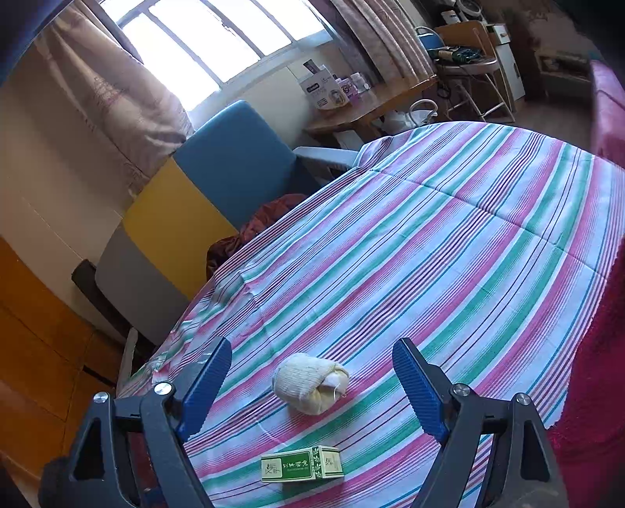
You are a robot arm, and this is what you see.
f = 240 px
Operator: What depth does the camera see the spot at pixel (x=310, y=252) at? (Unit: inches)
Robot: 15.7
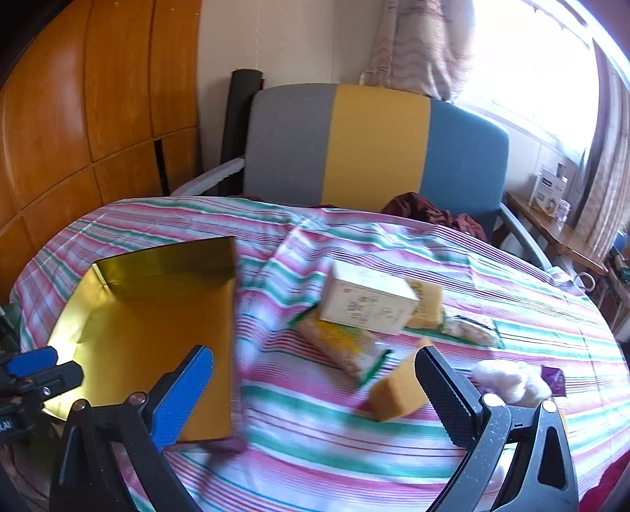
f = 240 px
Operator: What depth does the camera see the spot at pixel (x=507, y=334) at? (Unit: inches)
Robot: 11.2
